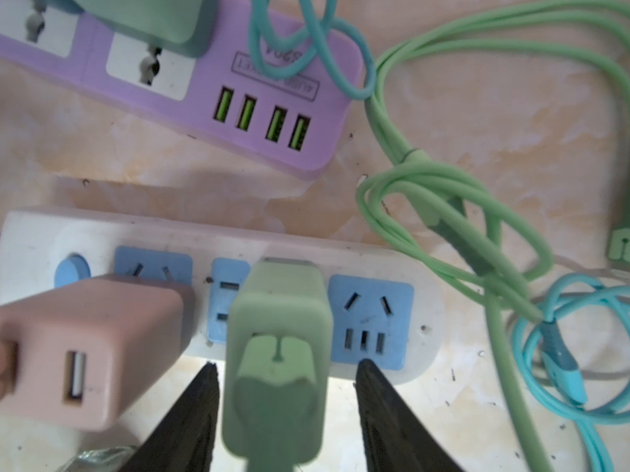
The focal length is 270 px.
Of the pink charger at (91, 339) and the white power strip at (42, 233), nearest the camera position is the pink charger.
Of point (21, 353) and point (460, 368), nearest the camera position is point (21, 353).
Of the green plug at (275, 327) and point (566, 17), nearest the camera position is the green plug at (275, 327).
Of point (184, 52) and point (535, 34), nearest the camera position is point (184, 52).
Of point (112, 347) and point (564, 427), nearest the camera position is point (112, 347).
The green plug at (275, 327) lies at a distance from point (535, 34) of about 16.8 centimeters.
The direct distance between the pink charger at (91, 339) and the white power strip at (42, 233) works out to 7.6 centimeters.
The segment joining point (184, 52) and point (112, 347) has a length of 9.4 centimeters.
